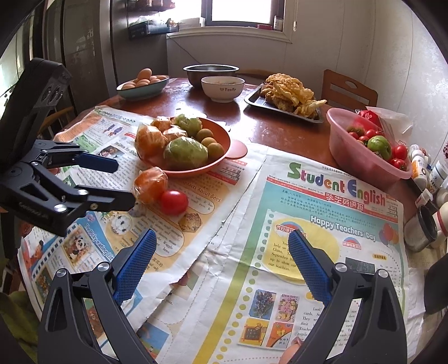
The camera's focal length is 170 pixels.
The camera is separated from the newspaper near (94,239) by 14.8 cm.
The red tomato near (173,202) has a depth from the camera of 16.6 cm.
The width of the red tomato near (173,202) is 3.0 cm.
In the real scene, the newspaper near (94,239) and the red tomato near (173,202) are separated by 10.7 cm, point to point.
